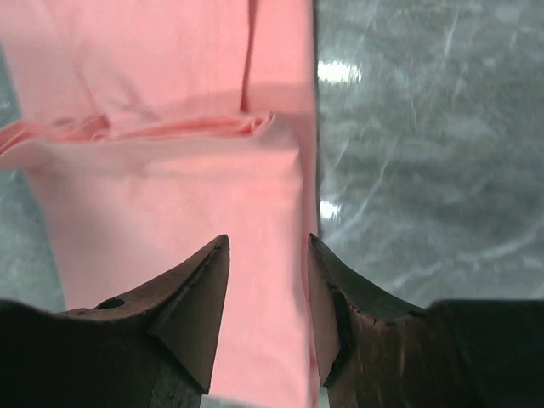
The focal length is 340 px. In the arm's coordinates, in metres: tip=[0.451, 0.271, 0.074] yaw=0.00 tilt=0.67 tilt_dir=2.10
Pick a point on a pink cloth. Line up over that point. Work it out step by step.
Pink cloth: at (137, 146)
Spot straight below the gripper: (299, 212)
Gap right in the picture ≈ -0.087 m
Gap up in the picture ≈ 0.036 m
Picture right, in the arm's axes = (cos(yaw), sin(yaw)) = (cos(0.00), sin(0.00)) = (1.000, 0.000)
Picture up, in the arm's axes = (-sin(yaw), cos(yaw)) = (0.000, 1.000)
Move = gap right × picture right + gap up × picture up = -0.087 × (1.000, 0.000) + 0.036 × (0.000, 1.000) = (-0.087, 0.036) m
Goal = tip + move = (0.451, 0.271) + (-0.087, 0.036) = (0.364, 0.307) m
Length of the move = √((-0.087)² + 0.036²) = 0.094 m
Lined up already (within 0.02 m)? 0.094 ≥ 0.02, so no
